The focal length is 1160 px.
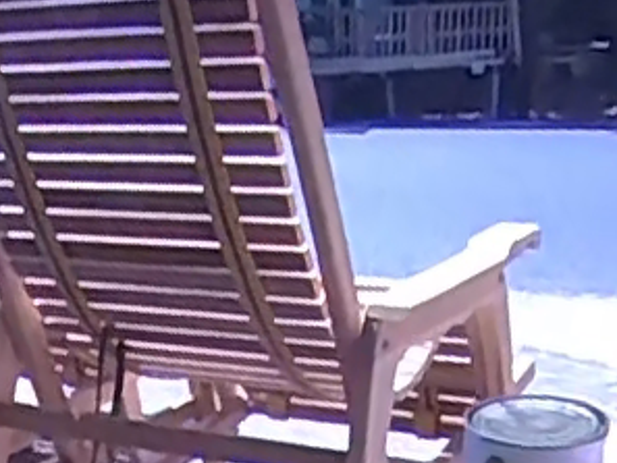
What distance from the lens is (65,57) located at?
1.404 meters

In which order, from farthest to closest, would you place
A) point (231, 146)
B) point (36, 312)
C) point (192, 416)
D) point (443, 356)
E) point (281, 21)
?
point (192, 416)
point (443, 356)
point (36, 312)
point (231, 146)
point (281, 21)

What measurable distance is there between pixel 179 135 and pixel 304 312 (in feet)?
0.836

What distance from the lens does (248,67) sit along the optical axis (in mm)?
1237

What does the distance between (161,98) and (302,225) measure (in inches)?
8.66

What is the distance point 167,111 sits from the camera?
1334 millimetres

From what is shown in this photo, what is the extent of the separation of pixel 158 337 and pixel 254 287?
227mm

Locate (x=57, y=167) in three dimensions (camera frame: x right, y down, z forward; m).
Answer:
(-0.314, -0.081, 1.444)

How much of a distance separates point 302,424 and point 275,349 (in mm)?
615

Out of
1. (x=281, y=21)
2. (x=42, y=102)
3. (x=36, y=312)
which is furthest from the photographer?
(x=36, y=312)

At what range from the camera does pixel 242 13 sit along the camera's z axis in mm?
1208

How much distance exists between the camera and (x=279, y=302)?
137.5 centimetres

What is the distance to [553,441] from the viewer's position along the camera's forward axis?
81.1 cm

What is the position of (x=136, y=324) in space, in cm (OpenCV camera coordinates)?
(-22.7, 12.3, 151.8)

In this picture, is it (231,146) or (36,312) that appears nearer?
(231,146)

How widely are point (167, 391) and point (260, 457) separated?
2.306 ft

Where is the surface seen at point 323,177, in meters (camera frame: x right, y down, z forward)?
(0.015, -0.058, 1.256)

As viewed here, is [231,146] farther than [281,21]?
Yes

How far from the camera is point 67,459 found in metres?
1.663

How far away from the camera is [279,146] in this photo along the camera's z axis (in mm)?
1267

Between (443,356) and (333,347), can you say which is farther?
(443,356)

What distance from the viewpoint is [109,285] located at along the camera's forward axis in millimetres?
1488

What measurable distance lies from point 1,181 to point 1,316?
8.53 inches
